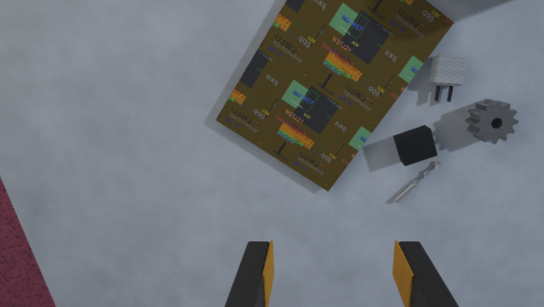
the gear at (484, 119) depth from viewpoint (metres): 0.330
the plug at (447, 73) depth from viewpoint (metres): 0.331
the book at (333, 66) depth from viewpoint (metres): 0.347
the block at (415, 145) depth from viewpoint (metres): 0.347
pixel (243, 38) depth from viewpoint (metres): 0.359
